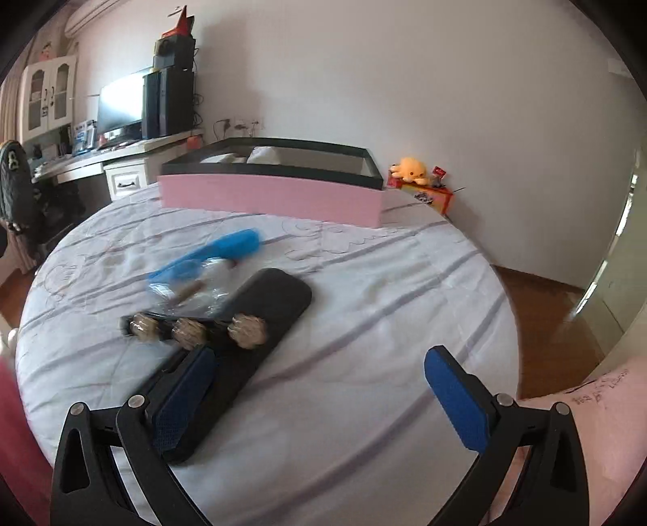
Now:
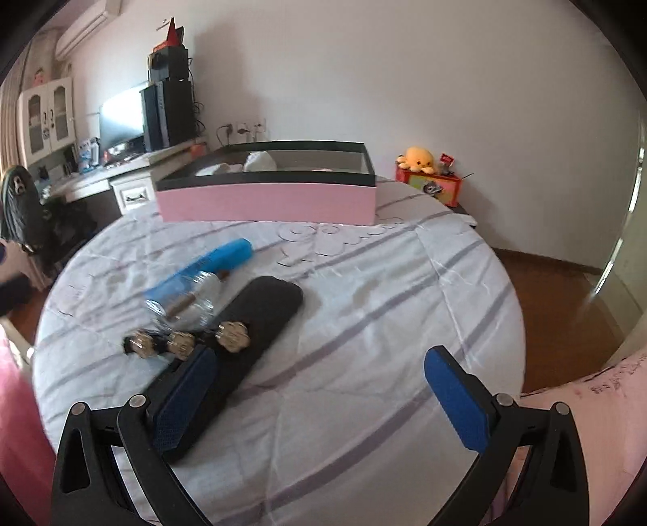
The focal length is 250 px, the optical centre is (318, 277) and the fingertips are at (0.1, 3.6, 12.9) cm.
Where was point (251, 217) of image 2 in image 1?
[255, 210]
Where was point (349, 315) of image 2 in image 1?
[362, 310]
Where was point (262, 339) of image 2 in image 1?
[274, 331]
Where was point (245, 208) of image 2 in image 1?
[250, 200]
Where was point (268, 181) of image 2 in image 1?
[274, 175]
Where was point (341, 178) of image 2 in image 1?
[348, 179]
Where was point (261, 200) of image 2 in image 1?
[267, 193]
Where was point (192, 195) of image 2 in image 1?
[196, 182]
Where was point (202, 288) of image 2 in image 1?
[210, 275]
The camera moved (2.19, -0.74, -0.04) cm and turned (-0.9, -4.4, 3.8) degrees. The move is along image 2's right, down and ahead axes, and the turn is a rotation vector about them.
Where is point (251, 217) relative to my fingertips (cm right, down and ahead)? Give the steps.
Match in image 1: (255, 210)
Lens distortion: small
Without the rotation = (255, 210) rotated by (0.9, 4.4, -3.8) degrees = (270, 211)
Disparity in x = 270 - 251 = 19 px
Pixels from centre = 270 - 318 = -48 px
Depth = (focal length * move right - pixels from centre * move ahead) / disparity = (250 * 2.19 - (-48) * (-0.04)) / 19 = (547.5 - 1.92) / 19 = 545.58 / 19 = 28.7 cm
Right of the camera: about -8.1 cm
Down from the camera: about -7.2 cm
From the fingertips = (right, down, depth) - fingertips = (-8.1, -7.2, 28.7) - (0.1, 3.6, 12.9) = (-8.2, -10.8, 15.8) cm
Would closing now pinch that exact spot? no
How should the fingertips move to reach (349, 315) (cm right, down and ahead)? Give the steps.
Match in image 1: (362, 310)
Lens distortion: small
Without the rotation = (362, 310) rotated by (0.9, 4.4, -3.8) degrees = (384, 303)
Disparity in x = 384 - 349 = 35 px
Pixels from centre = 384 - 318 = 66 px
Depth = (focal length * move right - pixels from centre * move ahead) / disparity = (250 * 2.19 - 66 * (-0.04)) / 35 = (547.5 - (-2.64)) / 35 = 550.14 / 35 = 15.7 cm
Right of the camera = (x - centre x) * depth / focal length = (349 - 318) * 15.7 / 250 = 1.9 cm
Down from the camera = (y - centre y) * depth / focal length = (315 - 277) * 15.7 / 250 = 2.4 cm
From the fingertips = (right, down, depth) - fingertips = (1.9, 2.4, 15.7) - (0.1, 3.6, 12.9) = (1.8, -1.2, 2.8) cm
Would closing now pinch that exact spot? no
